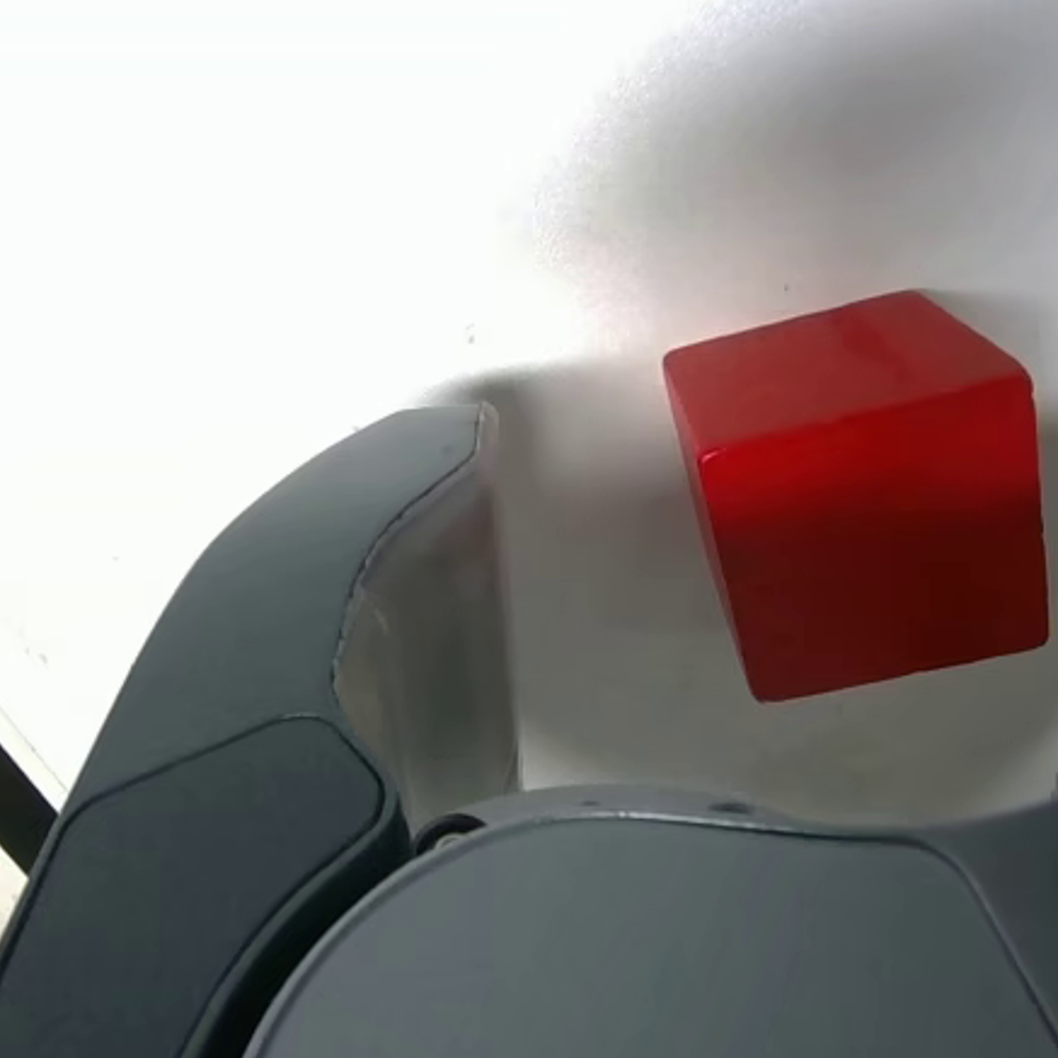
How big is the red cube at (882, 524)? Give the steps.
Real span ≈ 5.3 cm
Edge pixels: (831, 311), (918, 669)
Span in pixels = √((918 − 831)² + (669 − 311)²) = 368 px
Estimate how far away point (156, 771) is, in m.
0.075
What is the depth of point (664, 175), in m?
0.140
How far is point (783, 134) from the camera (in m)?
0.136
